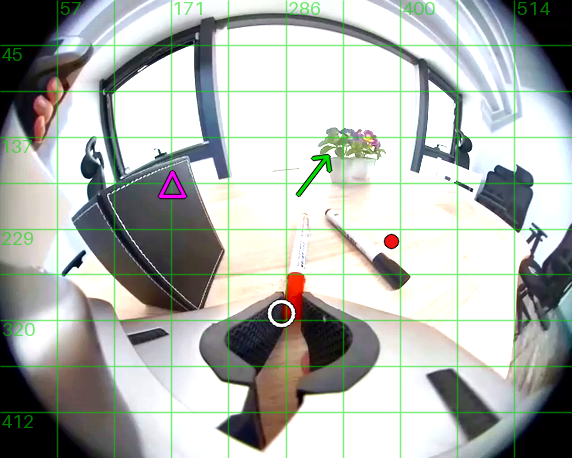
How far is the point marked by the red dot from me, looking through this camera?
155 millimetres
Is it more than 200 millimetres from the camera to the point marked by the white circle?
Nope
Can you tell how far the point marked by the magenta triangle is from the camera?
80 millimetres
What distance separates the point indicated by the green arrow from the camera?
897 millimetres
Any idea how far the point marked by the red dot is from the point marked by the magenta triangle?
240 millimetres
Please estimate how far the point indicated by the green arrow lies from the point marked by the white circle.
1028 millimetres
